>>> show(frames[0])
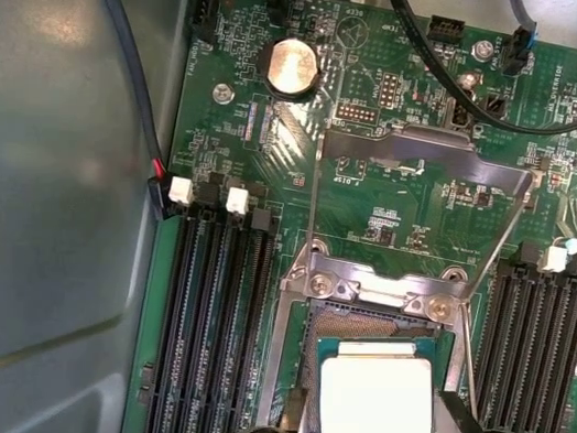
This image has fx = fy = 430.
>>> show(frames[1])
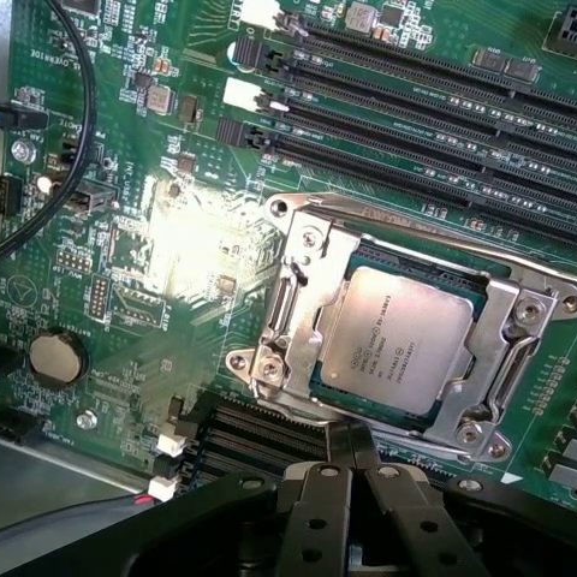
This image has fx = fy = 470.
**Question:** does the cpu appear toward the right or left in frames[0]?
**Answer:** right

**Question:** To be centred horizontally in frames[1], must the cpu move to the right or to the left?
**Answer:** left

